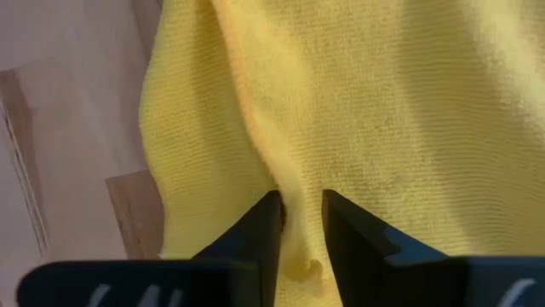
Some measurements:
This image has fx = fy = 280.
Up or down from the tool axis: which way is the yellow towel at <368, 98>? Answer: Up
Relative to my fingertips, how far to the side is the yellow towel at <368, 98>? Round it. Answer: Right 3 centimetres
